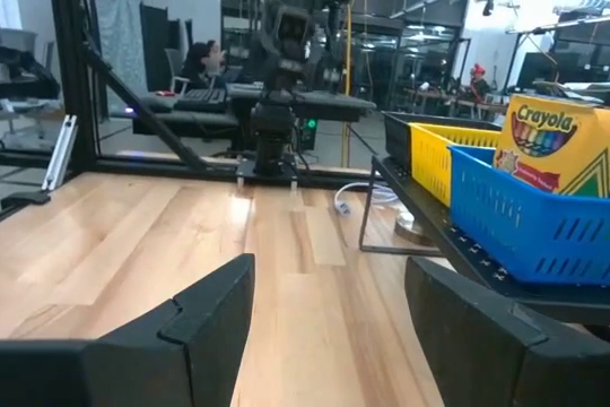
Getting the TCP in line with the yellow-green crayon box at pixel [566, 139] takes 13.9 cm right and 1.8 cm up.
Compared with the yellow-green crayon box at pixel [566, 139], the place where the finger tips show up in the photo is lower.
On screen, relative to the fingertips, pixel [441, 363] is lower.
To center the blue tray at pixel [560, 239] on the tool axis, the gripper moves 12.7 cm right and 2.9 cm down.
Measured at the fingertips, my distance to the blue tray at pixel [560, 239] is 15.2 cm.
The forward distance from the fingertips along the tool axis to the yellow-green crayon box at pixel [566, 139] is 11.0 cm.
